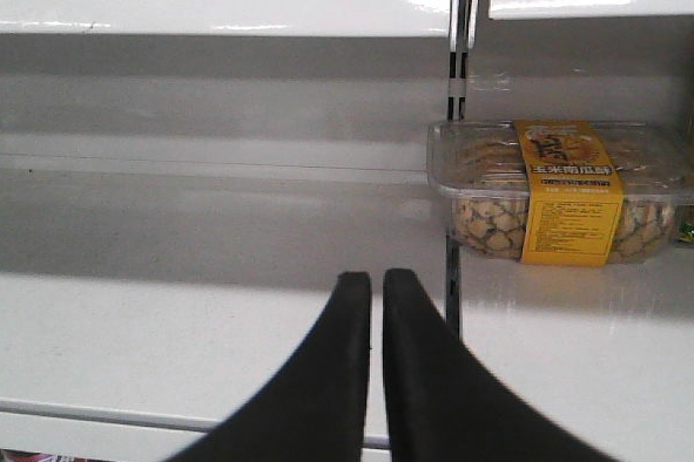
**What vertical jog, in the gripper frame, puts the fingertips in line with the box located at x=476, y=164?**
Down: 111 mm.

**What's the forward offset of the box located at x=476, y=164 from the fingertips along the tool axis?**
386 mm.

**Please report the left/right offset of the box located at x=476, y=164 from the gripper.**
Right: 97 mm.

